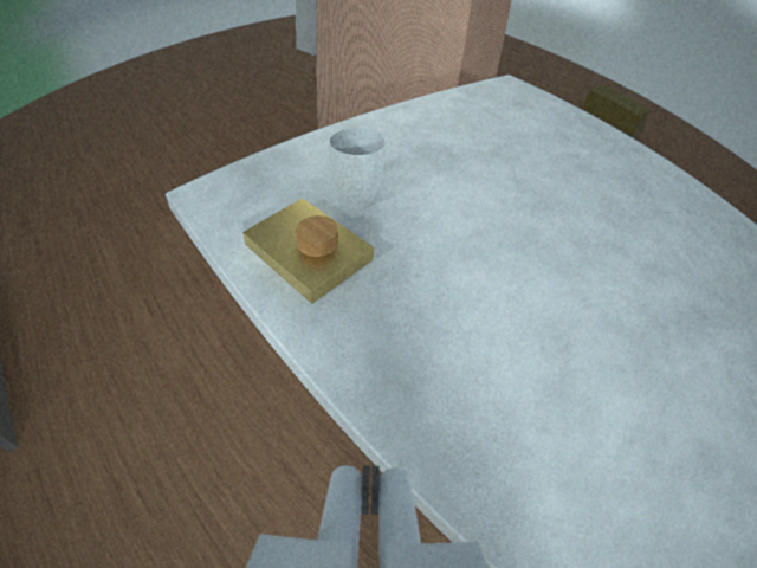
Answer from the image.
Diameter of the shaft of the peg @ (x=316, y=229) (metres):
0.042
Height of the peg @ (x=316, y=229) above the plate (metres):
0.018
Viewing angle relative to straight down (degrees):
41
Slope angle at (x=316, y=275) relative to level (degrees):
0
